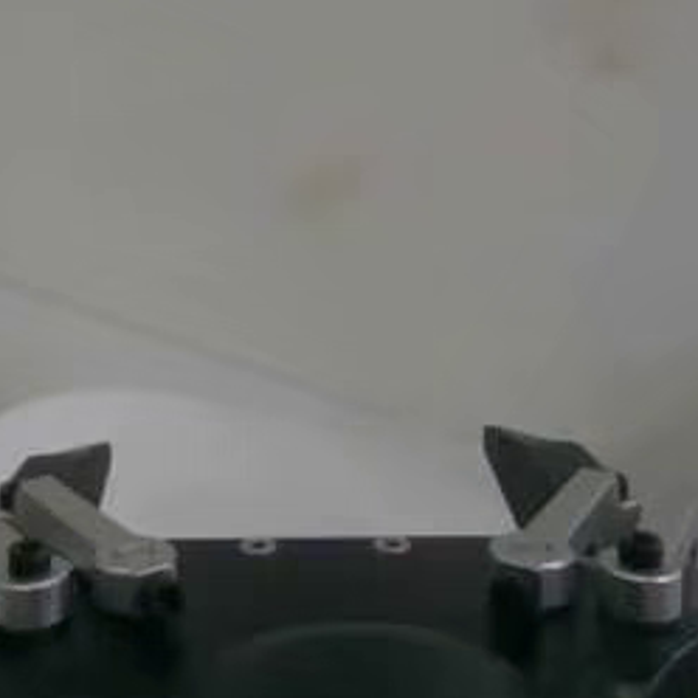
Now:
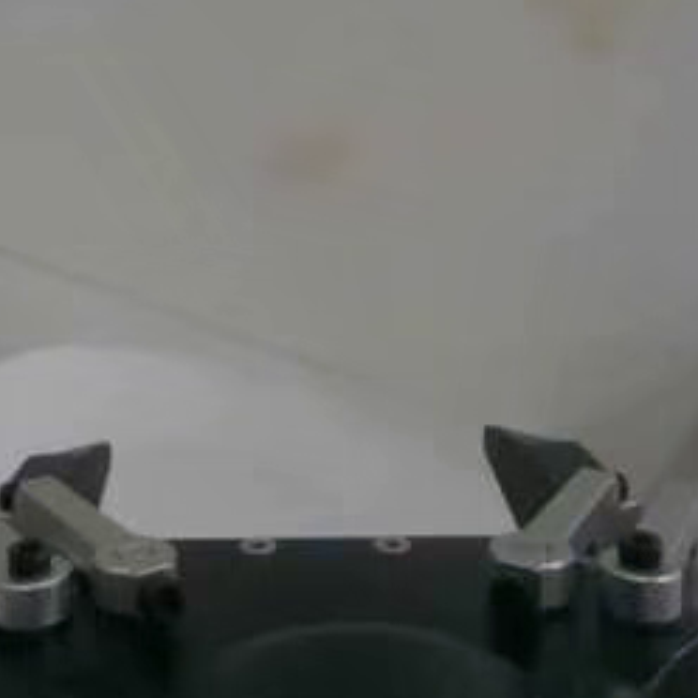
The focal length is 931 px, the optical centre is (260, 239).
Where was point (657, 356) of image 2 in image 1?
[689, 380]
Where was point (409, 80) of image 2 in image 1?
[425, 107]
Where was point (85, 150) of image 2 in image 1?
[102, 187]
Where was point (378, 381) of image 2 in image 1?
[402, 411]
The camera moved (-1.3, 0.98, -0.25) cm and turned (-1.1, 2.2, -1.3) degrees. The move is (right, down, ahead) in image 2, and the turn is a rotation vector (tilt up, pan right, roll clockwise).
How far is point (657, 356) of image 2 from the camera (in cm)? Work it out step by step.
Match in image 1: (689, 380)
Lens distortion: small
Corrected for the turn = (689, 380) rotated by (1.1, -2.2, 1.3) degrees = (642, 369)
Parallax in x = 642 − 657 = -15 px
Pixels from centre = 642 − 260 = 382 px
Depth = (focal length × move right − pixels from centre × move ahead) ÷ parallax = (931 × (-1.3) − 382 × (-0.25)) ÷ (-15) = (-1210.3 − (-95.5)) ÷ (-15) = -1114.8 ÷ (-15) = 74.3 cm
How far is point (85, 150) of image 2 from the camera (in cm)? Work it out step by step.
Match in image 1: (102, 187)
Lens distortion: small
Corrected for the turn = (102, 187) rotated by (1.1, -2.2, 1.3) degrees = (66, 165)
Parallax in x = 66 − 85 = -19 px
Pixels from centre = 66 − 260 = -194 px
Depth = (focal length × move right − pixels from centre × move ahead) ÷ parallax = (931 × (-1.3) − (-194) × (-0.25)) ÷ (-19) = (-1210.3 − 48.5) ÷ (-19) = -1258.8 ÷ (-19) = 66.3 cm
